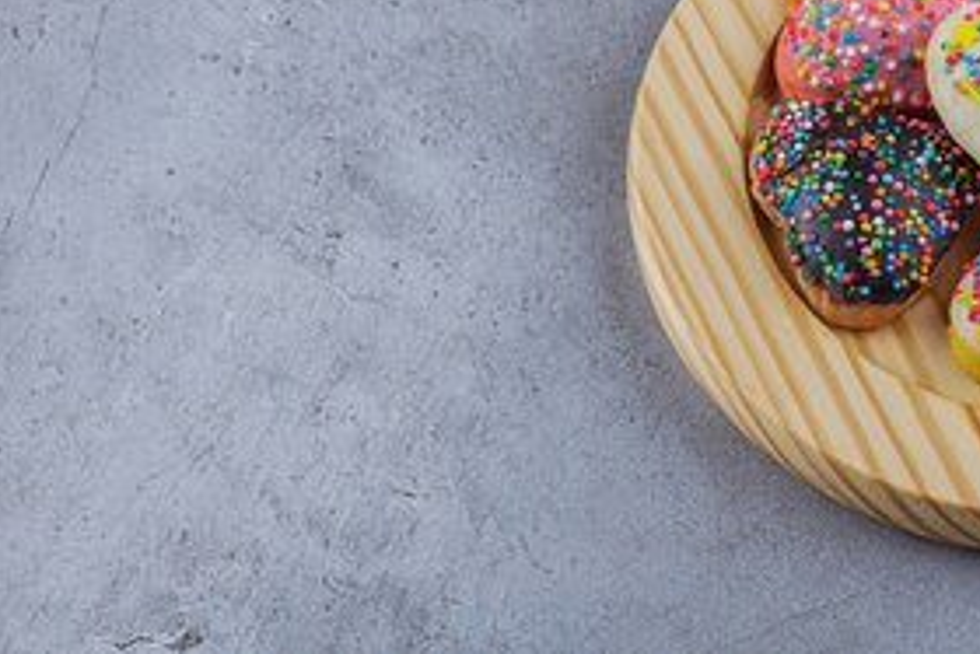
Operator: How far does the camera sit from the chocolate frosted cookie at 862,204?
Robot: 94.6 cm
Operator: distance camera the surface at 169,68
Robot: 105.3 cm
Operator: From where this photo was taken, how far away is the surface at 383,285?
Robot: 101.3 cm
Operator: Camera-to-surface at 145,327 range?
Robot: 101.3 cm
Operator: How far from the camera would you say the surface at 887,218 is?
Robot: 94.4 cm
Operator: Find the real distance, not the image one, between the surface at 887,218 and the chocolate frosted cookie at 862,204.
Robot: 0.7 cm
